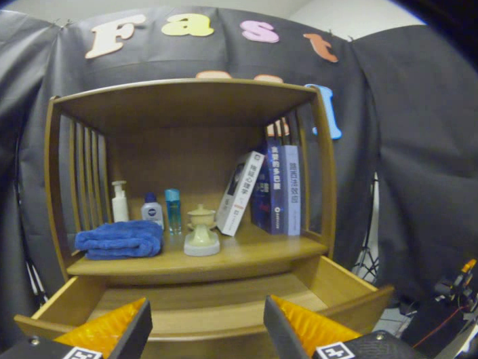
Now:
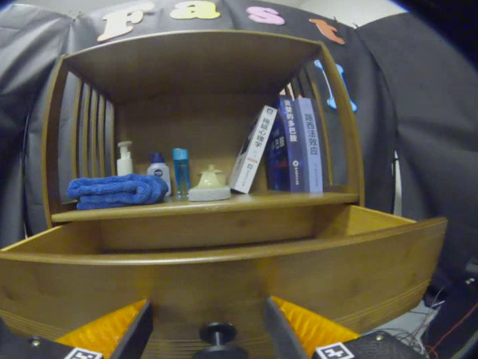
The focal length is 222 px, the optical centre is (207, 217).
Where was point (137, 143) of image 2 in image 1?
[130, 180]
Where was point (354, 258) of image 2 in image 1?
hidden
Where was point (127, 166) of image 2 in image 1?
[123, 206]
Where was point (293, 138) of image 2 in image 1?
[277, 186]
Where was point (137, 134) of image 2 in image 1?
[129, 165]
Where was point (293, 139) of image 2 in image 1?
[277, 187]
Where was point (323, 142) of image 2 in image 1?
[305, 192]
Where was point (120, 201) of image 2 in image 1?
[125, 255]
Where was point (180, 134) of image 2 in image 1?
[170, 170]
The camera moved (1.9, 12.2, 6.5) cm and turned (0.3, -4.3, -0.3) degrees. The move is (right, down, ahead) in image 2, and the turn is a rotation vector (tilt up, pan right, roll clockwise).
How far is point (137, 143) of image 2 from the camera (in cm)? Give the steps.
Match in image 1: (130, 180)
Lens distortion: too large to triangulate
Depth by eye ≈ 65.0 cm
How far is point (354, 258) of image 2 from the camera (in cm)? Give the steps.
Match in image 1: hidden, so can't triangulate
Depth by eye ≈ 15.2 cm
